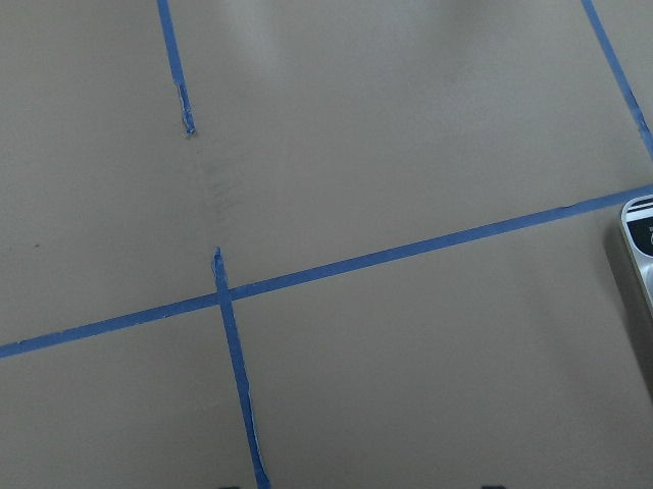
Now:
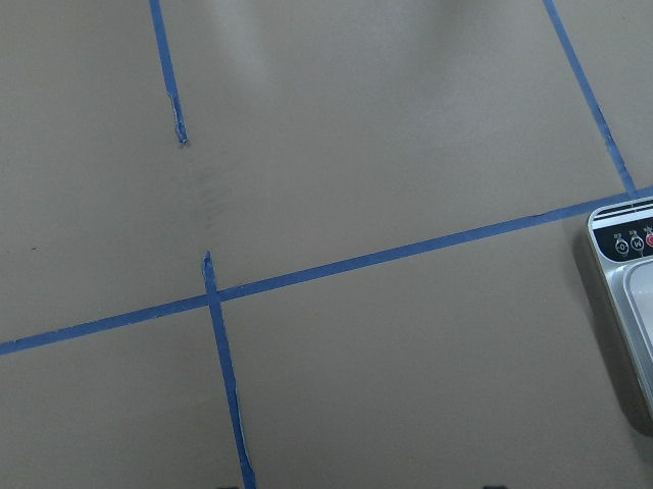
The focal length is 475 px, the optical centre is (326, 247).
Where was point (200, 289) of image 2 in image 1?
[210, 288]
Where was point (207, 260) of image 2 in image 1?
[217, 257]
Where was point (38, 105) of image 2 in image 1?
[38, 95]
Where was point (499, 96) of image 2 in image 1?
[524, 79]
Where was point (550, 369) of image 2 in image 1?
[580, 370]
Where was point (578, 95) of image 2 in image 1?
[609, 78]
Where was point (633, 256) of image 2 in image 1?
out of view
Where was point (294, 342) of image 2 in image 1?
[309, 343]
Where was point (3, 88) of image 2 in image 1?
[2, 77]
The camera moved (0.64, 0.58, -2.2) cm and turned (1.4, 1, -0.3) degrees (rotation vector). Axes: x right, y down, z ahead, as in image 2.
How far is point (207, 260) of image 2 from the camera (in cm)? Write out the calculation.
Match in image 1: (217, 257)
Lens distortion: small
Corrected for the turn = (217, 257) rotated by (-1.4, -1, 0.3) degrees = (208, 268)
Shift in y = 268 - 260 = 8 px, too small to triangulate
Depth by eye ≈ 42.1 cm
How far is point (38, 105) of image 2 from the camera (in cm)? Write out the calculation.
Match in image 1: (38, 95)
Lens distortion: small
Corrected for the turn = (38, 95) rotated by (-1.4, -1, 0.3) degrees = (30, 105)
Shift in x = 30 - 38 = -8 px, too small to triangulate
Depth by eye ≈ 45.1 cm
